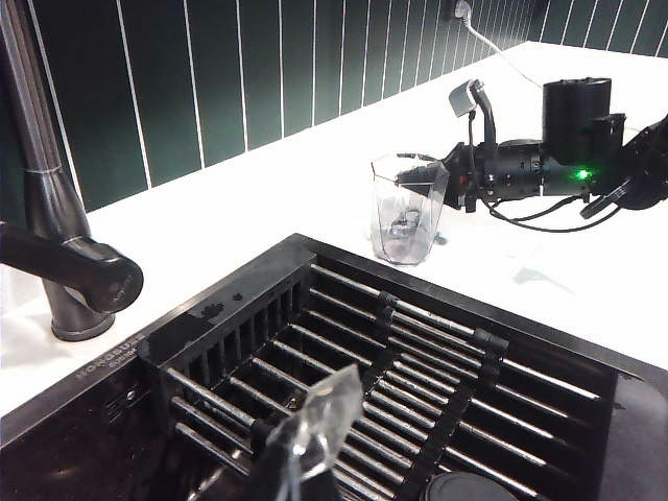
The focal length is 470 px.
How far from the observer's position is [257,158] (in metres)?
0.64

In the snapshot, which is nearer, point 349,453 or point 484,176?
point 349,453

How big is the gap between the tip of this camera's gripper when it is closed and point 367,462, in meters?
0.32

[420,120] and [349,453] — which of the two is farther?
[420,120]

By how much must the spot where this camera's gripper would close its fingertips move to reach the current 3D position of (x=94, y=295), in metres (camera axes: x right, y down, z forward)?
(-0.158, -0.008, 0.225)

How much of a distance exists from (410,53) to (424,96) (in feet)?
0.39

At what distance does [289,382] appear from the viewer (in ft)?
1.48

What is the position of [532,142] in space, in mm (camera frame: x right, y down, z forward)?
(199, -115, 500)

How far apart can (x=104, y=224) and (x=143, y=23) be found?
0.19 metres

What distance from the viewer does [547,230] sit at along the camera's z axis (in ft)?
1.94

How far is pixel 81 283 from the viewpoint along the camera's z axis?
30.9 centimetres

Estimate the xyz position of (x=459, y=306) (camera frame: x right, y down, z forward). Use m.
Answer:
(0.111, 0.052, 0.451)

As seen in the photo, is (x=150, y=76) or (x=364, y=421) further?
(x=150, y=76)

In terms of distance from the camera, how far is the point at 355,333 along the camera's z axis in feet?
1.66

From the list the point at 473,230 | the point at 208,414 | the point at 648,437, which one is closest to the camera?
the point at 648,437

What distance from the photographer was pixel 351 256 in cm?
51.9

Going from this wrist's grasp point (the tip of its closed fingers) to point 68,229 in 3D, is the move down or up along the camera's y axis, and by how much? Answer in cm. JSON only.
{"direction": "up", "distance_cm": 5.4}

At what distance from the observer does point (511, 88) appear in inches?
49.69

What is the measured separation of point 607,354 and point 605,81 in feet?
0.82

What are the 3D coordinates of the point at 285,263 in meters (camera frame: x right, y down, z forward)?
(-0.060, 0.013, 0.497)

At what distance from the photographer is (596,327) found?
0.45m

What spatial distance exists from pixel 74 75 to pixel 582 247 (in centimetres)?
56.5

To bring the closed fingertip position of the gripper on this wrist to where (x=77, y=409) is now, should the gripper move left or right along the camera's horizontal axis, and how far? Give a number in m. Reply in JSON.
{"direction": "left", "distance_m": 0.179}

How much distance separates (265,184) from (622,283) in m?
0.46

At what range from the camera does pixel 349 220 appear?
604 millimetres

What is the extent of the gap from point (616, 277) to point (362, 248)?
0.28 m

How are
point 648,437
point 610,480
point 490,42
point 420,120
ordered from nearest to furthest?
point 610,480, point 648,437, point 420,120, point 490,42
